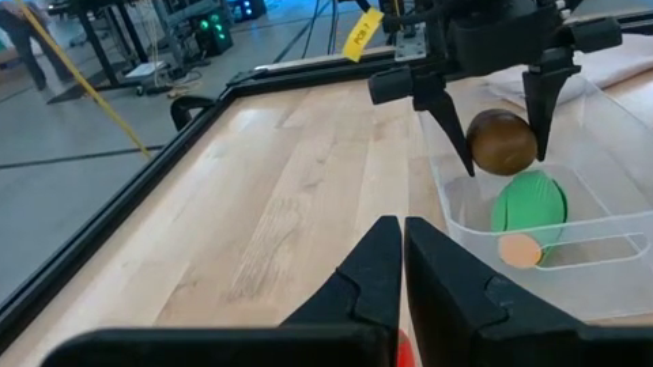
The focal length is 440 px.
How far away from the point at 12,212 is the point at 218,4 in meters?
2.753

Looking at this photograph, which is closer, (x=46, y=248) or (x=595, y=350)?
(x=595, y=350)

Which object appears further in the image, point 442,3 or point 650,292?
point 442,3

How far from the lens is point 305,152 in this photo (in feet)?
1.732

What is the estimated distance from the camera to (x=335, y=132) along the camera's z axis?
1.836 ft

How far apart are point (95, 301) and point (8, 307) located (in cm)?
6.4

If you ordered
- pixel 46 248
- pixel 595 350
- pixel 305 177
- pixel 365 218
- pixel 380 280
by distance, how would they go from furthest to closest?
pixel 46 248, pixel 305 177, pixel 365 218, pixel 380 280, pixel 595 350

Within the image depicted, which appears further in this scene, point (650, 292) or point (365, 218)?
point (365, 218)

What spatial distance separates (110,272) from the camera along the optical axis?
1.351ft

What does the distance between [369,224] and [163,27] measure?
4213mm

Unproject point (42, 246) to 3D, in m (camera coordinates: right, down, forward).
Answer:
(-1.354, 0.300, 2.237)

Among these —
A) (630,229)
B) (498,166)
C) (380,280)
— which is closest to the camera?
(380,280)

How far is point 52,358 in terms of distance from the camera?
0.125ft

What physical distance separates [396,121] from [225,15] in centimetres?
432.3

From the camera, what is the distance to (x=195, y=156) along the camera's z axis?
58.7 centimetres

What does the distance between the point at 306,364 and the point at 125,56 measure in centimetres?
483.2

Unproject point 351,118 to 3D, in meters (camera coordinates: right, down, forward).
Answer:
(0.035, -0.087, 0.586)

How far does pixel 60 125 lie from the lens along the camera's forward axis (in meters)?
3.953

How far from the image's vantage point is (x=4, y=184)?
3043 mm

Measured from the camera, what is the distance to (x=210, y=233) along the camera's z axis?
0.429 m

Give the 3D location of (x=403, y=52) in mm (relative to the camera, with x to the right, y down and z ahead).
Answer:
(131, -222, 726)

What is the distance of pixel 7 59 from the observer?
17.946ft
